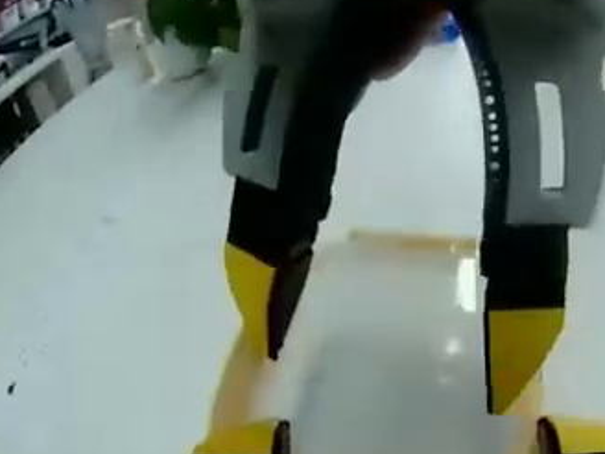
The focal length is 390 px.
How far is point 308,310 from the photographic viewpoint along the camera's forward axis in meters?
0.257

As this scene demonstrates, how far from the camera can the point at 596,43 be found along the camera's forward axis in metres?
0.058

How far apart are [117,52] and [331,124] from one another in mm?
784

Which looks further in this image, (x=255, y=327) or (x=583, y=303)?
(x=583, y=303)

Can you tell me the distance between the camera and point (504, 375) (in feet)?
0.326

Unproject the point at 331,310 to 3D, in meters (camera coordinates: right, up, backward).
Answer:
(0.018, -0.055, -0.253)

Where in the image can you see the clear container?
[391,430]

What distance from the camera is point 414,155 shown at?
13.98 inches

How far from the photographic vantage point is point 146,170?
0.454 metres

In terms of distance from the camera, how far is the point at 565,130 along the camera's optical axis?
6.8 cm

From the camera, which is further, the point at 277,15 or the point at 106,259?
the point at 106,259

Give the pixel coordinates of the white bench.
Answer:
(50, 331)

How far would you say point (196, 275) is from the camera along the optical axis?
306 millimetres

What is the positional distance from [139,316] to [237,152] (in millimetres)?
226

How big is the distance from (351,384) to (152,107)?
57.4 centimetres

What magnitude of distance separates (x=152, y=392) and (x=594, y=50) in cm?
28.6

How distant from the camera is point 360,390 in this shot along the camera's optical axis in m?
0.209

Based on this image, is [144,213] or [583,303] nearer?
[583,303]

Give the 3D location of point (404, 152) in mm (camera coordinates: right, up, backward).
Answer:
(97, 73, -363)
